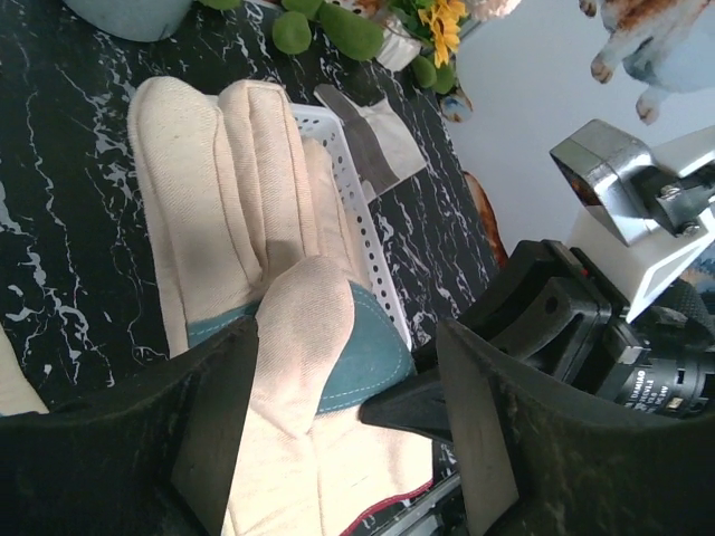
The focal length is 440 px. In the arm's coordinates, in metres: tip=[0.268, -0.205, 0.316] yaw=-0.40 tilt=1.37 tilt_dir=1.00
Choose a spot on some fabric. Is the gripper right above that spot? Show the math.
Fabric: at (247, 222)
Spot straight below the gripper: (279, 352)
Offset right in the image ≈ -0.021 m
Offset up in the image ≈ 0.053 m
Image right, in the arm's axes = (cos(yaw), sin(yaw)) = (cos(-0.40), sin(-0.40)) = (0.921, -0.389)
Image up, in the arm's axes = (-sin(yaw), cos(yaw)) = (0.389, 0.921)
Move = offset right × image right + offset up × image up = -0.021 × (0.921, -0.389) + 0.053 × (0.389, 0.921) = (0.001, 0.057) m
Target = tip + move = (0.268, -0.205) + (0.001, 0.057) = (0.269, -0.148) m
Length of the move = √(0.001² + 0.057²) = 0.057 m
Lined up (within 0.02 m)? 0.057 ≥ 0.02, so no
